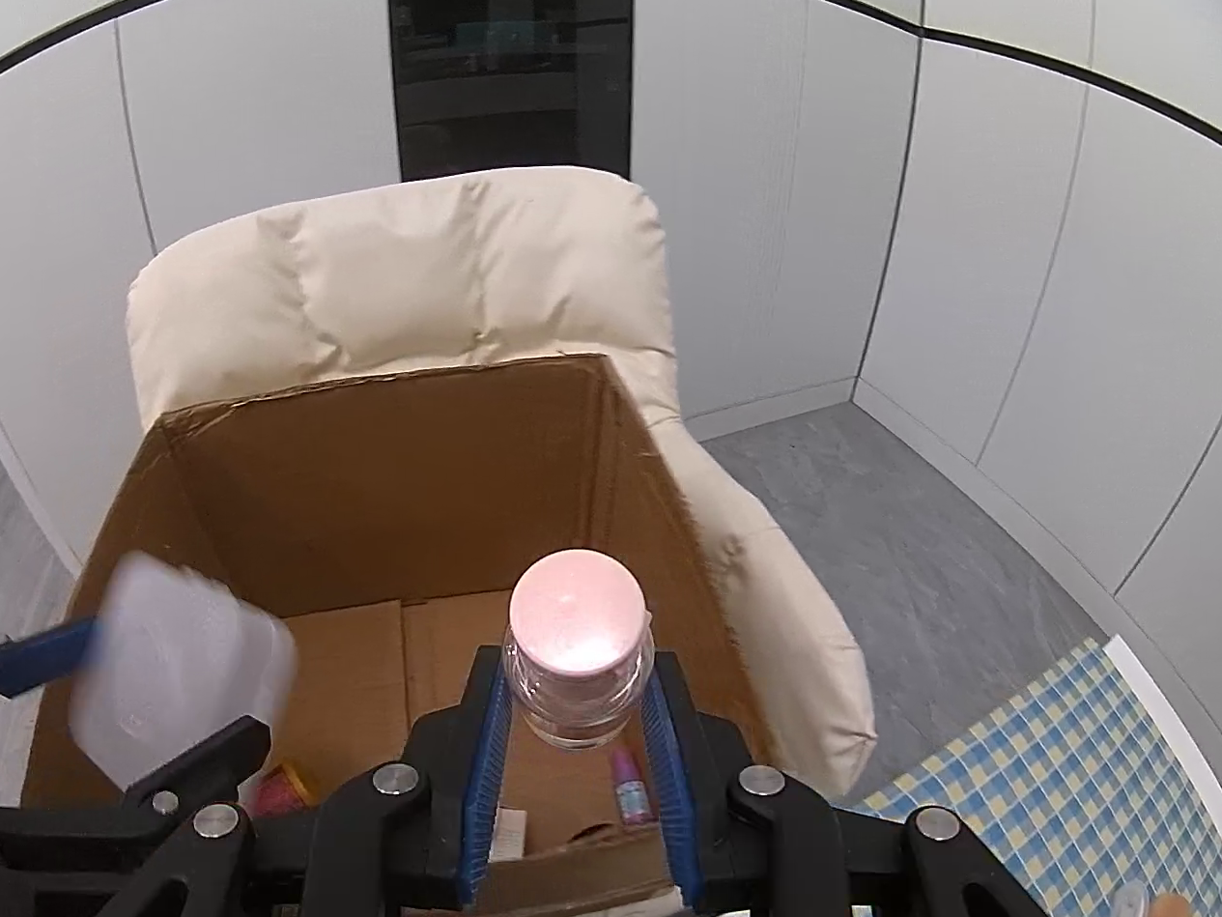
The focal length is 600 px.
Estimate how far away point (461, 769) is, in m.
0.084
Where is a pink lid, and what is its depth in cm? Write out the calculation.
Location: (574, 613)
Edges: (509, 613), (645, 613)
Size in the image = 645 - 509 = 136 px
Physical size ≈ 2.1 cm
Distance from the camera = focal length · physical size / size in the image = 600 · 2.1 / 136 = 9.3 cm
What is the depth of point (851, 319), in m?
1.325
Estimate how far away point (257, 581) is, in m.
0.424
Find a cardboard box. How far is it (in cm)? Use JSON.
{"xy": [381, 512], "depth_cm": 40.7}
